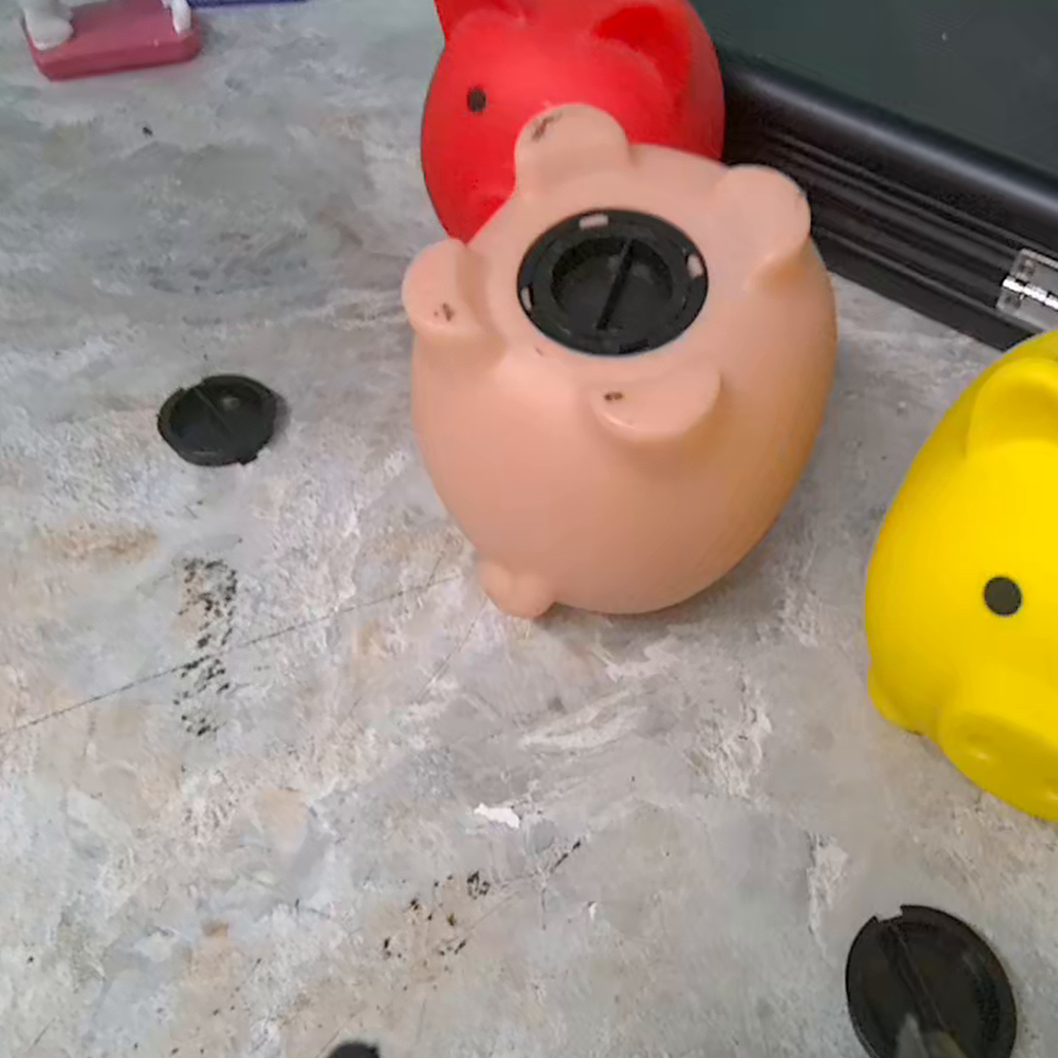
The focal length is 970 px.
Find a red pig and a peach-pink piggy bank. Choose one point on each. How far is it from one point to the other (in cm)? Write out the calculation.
Red pig: at (568, 30), depth ≈ 29.6 cm
Peach-pink piggy bank: at (626, 329), depth ≈ 22.2 cm
Difference in the image plane ≈ 10.1 cm
Depth difference = 29.6 - 22.2 = 7.4 cm
Distance = sqrt(difference in the image plane^2 + depth difference^2) = sqrt(10.1^2 + 7.4^2) = 12.5 cm
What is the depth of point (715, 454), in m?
0.218
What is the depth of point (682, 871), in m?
0.233
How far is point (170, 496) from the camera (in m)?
0.291
